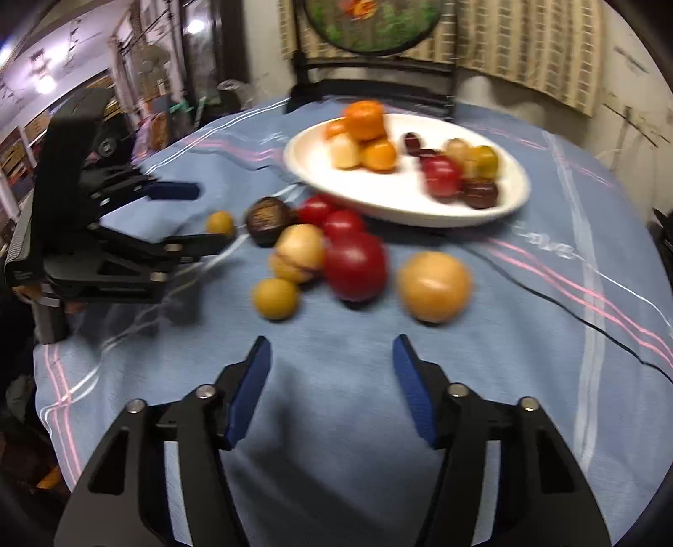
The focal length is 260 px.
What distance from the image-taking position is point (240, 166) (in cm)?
30.3

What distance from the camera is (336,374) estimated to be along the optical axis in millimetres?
131

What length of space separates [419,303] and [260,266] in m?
0.117

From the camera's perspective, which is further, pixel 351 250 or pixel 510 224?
pixel 510 224

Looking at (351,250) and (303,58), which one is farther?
(303,58)

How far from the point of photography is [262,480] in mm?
93

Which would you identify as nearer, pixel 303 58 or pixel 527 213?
pixel 527 213

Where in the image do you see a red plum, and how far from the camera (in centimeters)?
(356, 266), 14.2 centimeters

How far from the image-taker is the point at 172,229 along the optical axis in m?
0.227

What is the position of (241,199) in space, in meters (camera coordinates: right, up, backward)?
(-0.095, 0.078, -0.248)

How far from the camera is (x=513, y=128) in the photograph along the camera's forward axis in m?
0.360

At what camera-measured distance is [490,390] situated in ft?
0.369

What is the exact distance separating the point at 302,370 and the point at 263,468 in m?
0.059

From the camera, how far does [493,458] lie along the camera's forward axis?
8.7 centimetres

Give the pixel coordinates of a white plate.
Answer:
(509, 202)

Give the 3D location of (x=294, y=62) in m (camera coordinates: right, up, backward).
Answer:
(-0.087, 0.472, -0.428)

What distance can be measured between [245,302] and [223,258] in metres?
0.053

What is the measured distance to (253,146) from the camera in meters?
0.344
